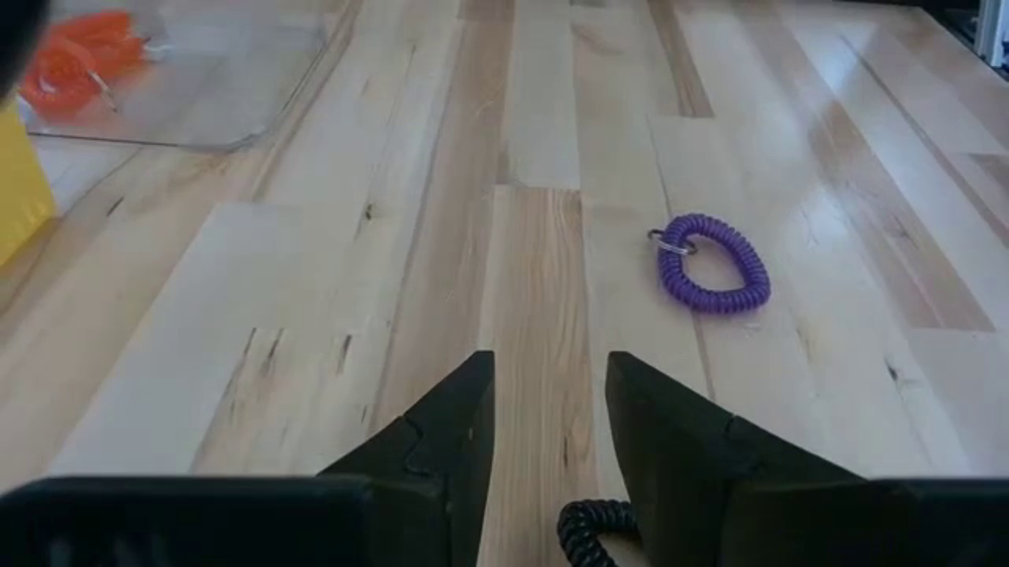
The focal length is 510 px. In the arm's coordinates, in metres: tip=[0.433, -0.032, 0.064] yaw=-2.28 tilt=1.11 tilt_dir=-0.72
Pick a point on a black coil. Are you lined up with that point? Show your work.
Black coil: pixel (598, 528)
Spot straight below the gripper: (539, 503)
Gap right in the picture: about 0.016 m
Gap up in the picture: about -0.010 m
Picture right, in the arm's axes = (cos(yaw), sin(yaw)) = (cos(-2.28), sin(-2.28)) = (-0.651, -0.759)
Picture up, in the arm's axes = (-sin(yaw), cos(yaw)) = (0.759, -0.651)
Move = gap right * picture right + gap up * picture up = 0.016 * (-0.651, -0.759) + (-0.010) * (0.759, -0.651) = (-0.018, -0.006) m
Goal = tip + move = (0.433, -0.032) + (-0.018, -0.006) = (0.415, -0.038) m
Distance to move = sqrt((-0.018)^2 + (-0.006)^2) = 0.019 m
Lined up (within 0.02 m)? 0.019 < 0.02, so yes
